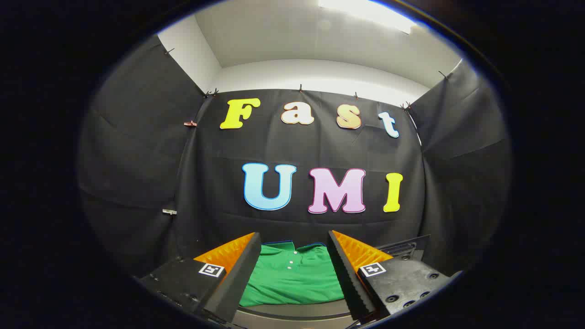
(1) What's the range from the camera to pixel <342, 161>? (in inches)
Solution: ~36.8 inches
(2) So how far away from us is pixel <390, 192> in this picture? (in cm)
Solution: ~86.1 centimetres
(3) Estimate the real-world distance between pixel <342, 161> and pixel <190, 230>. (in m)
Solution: ~1.218 metres
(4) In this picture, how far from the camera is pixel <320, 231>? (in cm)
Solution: ~81.3 centimetres
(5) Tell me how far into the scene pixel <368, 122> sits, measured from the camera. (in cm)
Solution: ~103.4 centimetres
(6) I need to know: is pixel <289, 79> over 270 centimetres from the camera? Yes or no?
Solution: no
